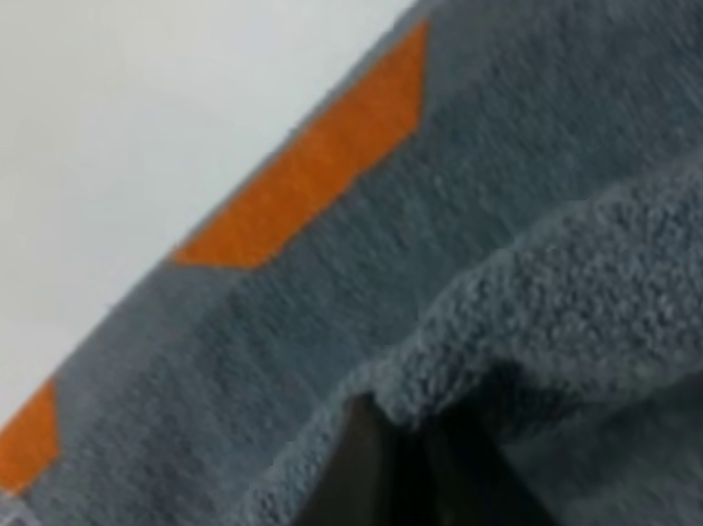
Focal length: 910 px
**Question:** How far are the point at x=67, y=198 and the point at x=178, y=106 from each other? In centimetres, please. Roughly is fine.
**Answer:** 5

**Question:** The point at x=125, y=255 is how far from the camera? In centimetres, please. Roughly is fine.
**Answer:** 25

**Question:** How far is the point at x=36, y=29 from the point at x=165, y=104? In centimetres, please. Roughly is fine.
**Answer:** 4

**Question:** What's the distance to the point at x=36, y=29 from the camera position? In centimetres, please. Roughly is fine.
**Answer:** 24

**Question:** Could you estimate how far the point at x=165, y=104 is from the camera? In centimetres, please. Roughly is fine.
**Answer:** 23

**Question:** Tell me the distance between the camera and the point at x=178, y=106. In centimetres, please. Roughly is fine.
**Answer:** 23

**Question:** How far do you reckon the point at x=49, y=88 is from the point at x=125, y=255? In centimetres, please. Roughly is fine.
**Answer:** 5

